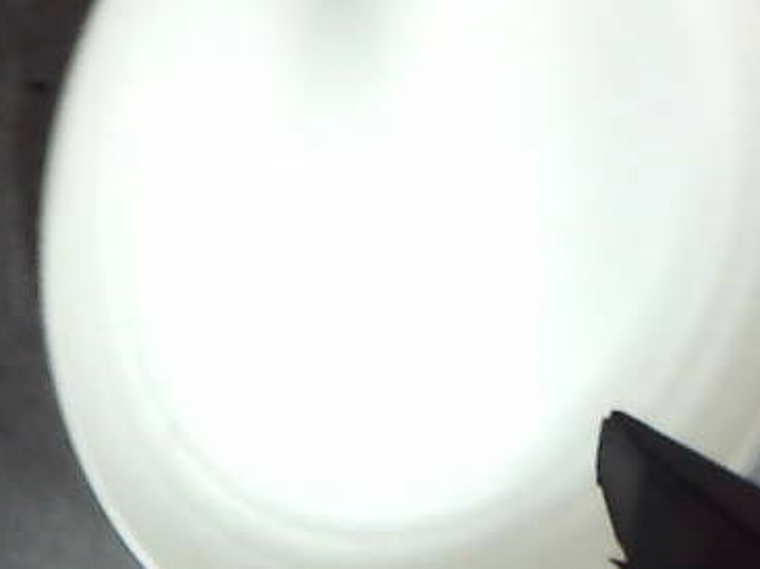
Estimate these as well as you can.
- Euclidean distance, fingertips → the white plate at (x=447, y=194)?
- 11.1 centimeters
